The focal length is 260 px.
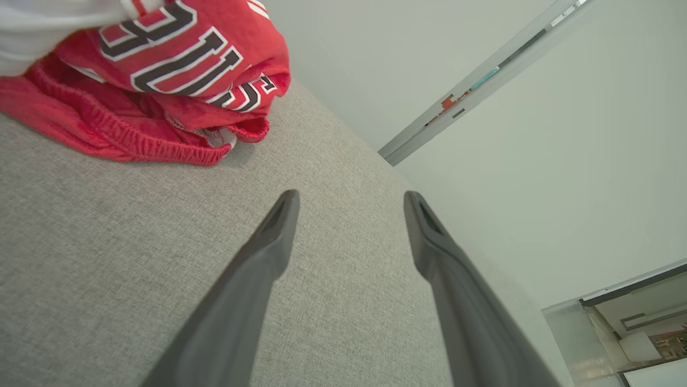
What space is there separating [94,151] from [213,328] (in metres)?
0.16

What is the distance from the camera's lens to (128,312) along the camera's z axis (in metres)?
0.13

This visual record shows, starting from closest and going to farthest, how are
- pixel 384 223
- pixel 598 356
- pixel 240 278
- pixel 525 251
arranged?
pixel 240 278 → pixel 384 223 → pixel 525 251 → pixel 598 356

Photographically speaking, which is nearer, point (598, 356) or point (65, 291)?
point (65, 291)

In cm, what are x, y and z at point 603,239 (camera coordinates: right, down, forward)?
(87.6, 18.3, 85.0)

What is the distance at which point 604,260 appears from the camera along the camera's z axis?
2.961 feet

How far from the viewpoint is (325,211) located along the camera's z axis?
0.26 meters

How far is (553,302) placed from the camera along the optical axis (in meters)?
1.05

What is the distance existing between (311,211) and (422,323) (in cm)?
16.5

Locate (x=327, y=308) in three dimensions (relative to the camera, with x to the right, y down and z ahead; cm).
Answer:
(-1.3, 9.7, 20.7)

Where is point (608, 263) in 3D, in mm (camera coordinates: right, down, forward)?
(960, 282, 904)

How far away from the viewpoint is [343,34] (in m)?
0.62

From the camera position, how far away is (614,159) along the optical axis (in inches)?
27.29

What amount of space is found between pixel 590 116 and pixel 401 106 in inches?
18.82

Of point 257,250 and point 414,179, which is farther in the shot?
point 414,179

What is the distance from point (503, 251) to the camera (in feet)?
3.10

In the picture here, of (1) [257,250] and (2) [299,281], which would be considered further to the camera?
(2) [299,281]

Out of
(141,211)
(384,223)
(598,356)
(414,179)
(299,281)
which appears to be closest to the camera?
(141,211)

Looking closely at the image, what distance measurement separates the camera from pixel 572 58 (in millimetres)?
579

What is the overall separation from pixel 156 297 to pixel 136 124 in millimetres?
108

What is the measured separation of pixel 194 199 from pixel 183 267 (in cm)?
4.8

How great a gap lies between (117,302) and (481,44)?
73.9cm

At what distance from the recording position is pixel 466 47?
59.8 cm
